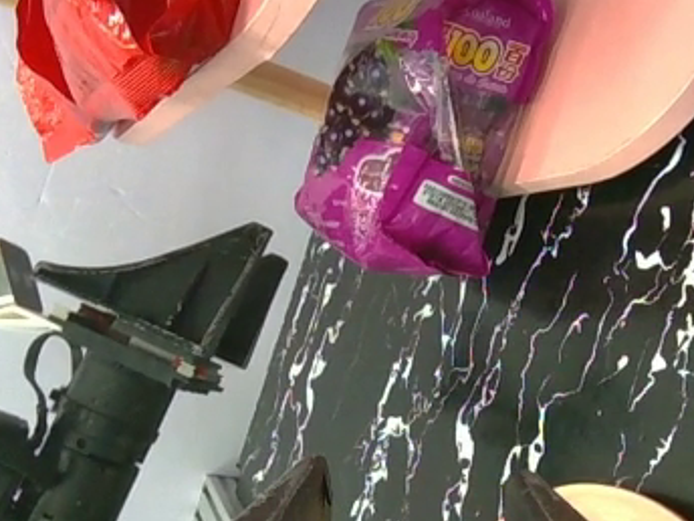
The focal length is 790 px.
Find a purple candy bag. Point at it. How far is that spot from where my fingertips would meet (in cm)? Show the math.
Where the fingertips would meet: pixel (408, 483), depth: about 14.9 cm
Purple candy bag: pixel (434, 87), depth: about 38.3 cm
Forward = object depth - fingertip depth = 38.3 - 14.9 = 23.4 cm
Right of the fingertips: about 1.0 cm
Down from the fingertips: about -16.1 cm
Total distance = sqrt(forward^2 + right^2 + down^2) = sqrt(23.4^2 + 1.0^2 + (-16.1)^2) = 28.4 cm
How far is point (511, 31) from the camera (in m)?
0.388
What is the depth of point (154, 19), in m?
0.270
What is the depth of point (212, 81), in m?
0.342
